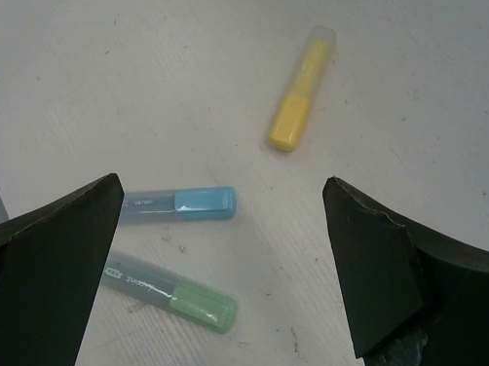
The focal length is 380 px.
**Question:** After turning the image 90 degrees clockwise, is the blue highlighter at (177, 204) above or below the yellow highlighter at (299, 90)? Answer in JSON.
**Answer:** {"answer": "above"}

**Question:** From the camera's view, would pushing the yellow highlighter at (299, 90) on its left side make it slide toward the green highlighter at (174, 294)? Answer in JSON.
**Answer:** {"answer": "no"}

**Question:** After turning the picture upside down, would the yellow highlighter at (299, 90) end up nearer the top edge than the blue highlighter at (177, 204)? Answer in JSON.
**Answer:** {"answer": "no"}

